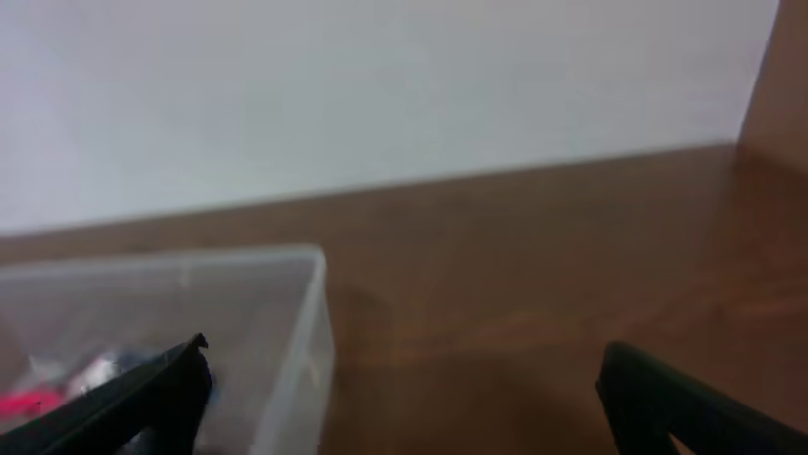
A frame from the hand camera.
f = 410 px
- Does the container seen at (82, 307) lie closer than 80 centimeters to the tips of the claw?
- yes
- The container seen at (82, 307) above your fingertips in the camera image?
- yes
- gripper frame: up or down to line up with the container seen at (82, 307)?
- down
